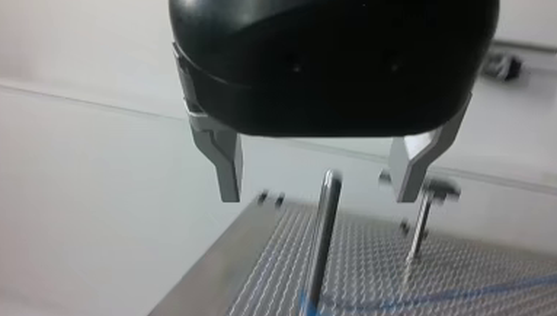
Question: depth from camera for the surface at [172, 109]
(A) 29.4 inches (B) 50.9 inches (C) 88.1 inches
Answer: B

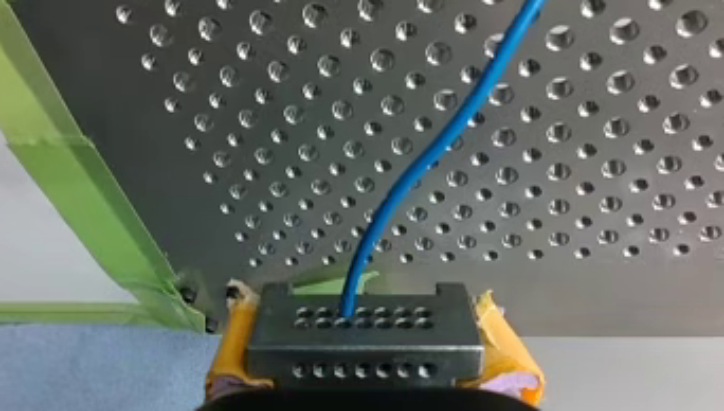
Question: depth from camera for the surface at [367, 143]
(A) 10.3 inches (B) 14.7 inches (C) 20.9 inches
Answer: A

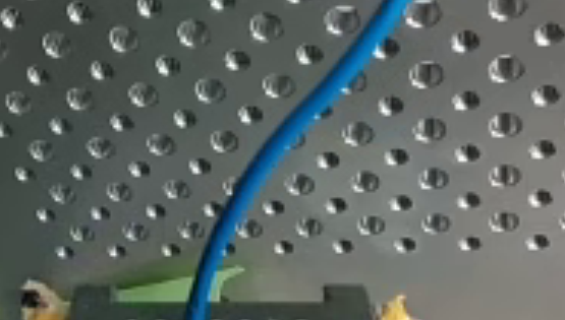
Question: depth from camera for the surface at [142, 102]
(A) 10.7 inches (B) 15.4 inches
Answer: A

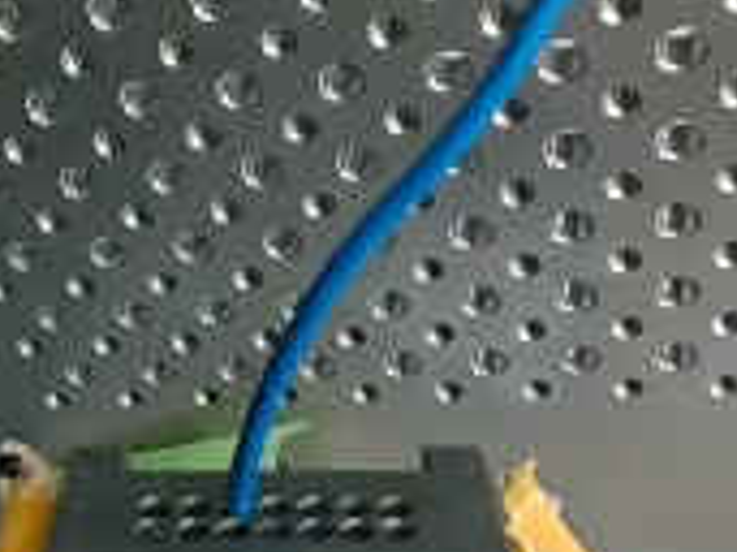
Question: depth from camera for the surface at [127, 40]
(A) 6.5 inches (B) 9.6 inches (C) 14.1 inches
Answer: B

